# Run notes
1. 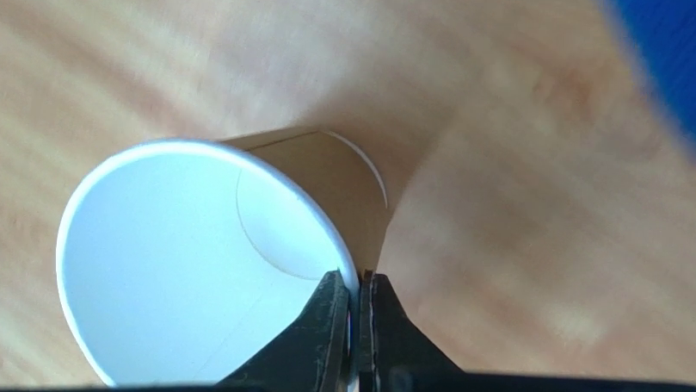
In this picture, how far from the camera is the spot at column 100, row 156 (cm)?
Estimated at 25.1 cm.

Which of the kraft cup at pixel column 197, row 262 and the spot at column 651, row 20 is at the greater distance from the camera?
The kraft cup at pixel column 197, row 262 is further away.

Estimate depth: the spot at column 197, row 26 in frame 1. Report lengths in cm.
I'd estimate 21.9 cm.

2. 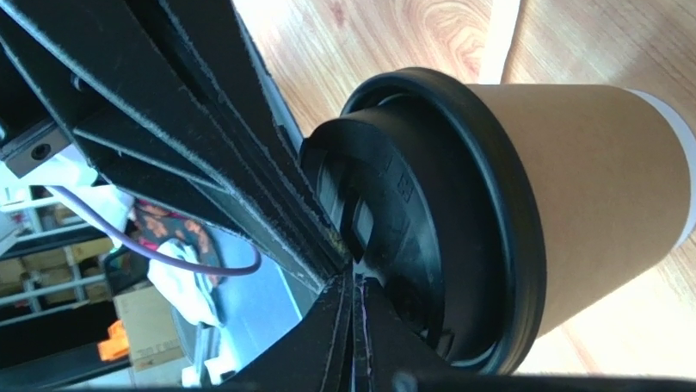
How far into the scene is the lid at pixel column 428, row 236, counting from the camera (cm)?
I'd estimate 12.3 cm.

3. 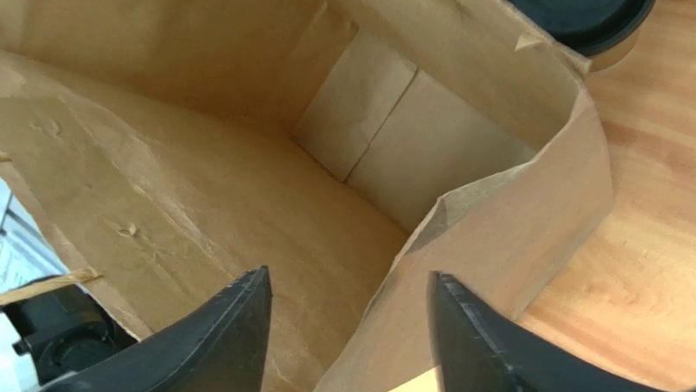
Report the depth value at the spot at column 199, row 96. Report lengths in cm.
40.8 cm.

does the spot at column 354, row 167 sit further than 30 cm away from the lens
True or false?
true

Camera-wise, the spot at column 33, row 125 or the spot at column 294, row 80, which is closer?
The spot at column 33, row 125 is the nearer one.

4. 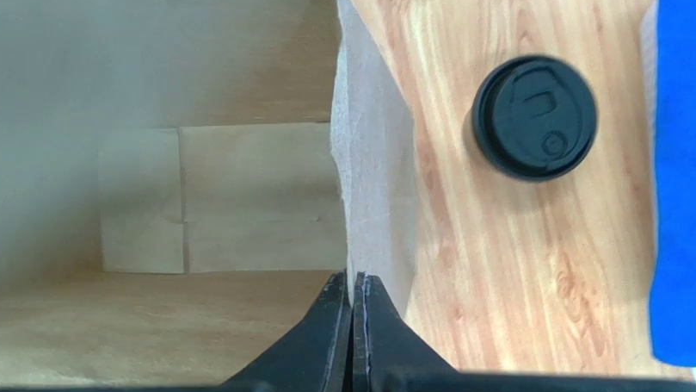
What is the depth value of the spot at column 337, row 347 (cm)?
9.3 cm or so.

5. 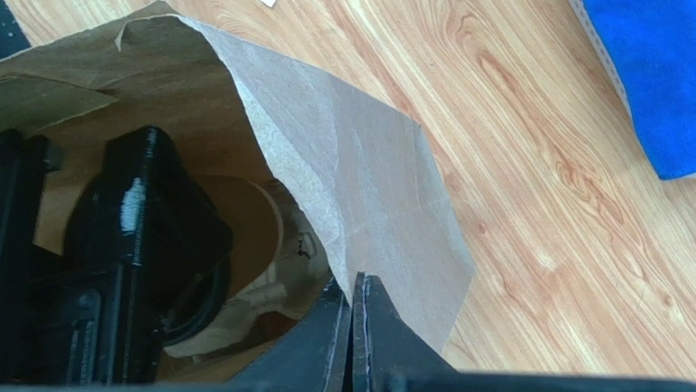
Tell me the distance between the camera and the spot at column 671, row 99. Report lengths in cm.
The depth is 41.5 cm.

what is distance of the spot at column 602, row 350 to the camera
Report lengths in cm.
Its depth is about 49.0 cm.

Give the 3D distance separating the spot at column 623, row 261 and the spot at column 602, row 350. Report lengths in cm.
It's about 8.4 cm.

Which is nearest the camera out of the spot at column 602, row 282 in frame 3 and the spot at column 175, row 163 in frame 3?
I'd say the spot at column 175, row 163 in frame 3.

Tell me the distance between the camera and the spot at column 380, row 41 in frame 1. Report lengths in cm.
That's 20.2 cm.

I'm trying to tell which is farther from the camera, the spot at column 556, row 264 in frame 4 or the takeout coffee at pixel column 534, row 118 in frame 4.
Probably the spot at column 556, row 264 in frame 4.

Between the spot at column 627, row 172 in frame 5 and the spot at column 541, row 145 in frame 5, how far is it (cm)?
About 8.6 cm apart.

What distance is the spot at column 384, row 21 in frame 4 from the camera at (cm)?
48.0 cm from the camera.

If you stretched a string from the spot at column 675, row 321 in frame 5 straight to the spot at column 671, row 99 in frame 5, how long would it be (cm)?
About 21.3 cm apart.

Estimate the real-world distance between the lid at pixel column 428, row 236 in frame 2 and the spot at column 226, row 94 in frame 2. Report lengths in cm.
About 5.6 cm, straight-line.

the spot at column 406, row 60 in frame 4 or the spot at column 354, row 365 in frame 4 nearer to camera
The spot at column 354, row 365 in frame 4 sits closer.

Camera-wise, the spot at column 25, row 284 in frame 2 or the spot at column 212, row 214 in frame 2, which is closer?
Closer: the spot at column 212, row 214 in frame 2

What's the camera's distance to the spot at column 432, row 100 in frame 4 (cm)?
48.0 cm.

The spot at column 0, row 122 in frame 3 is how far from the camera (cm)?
About 23.1 cm from the camera.

